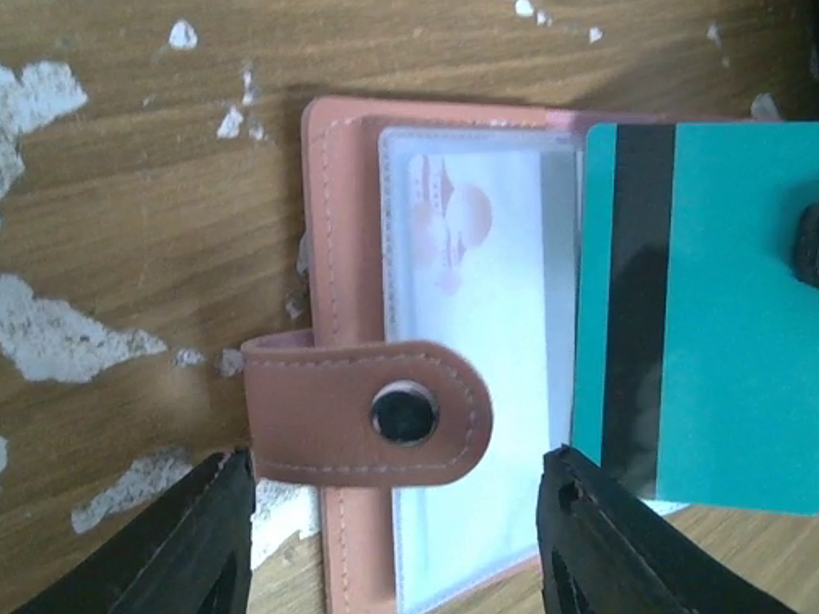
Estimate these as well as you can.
Is the whitish-pink card seen at (466, 240) less than 20 millimetres from where the fingers end? Return a boolean. Answer: False
What forward advance puts the fingertips level with the teal card seen at (735, 321)? Say it as you would aloud. Answer: Forty-nine millimetres.
Determine if the teal card seen at (735, 321) is positioned left of the end effector. Return a boolean. Answer: False
sideways + vertical offset from gripper axis to the snap seen at (406, 416)
Say it as you would aloud. Answer: Two millimetres to the right and eleven millimetres up.
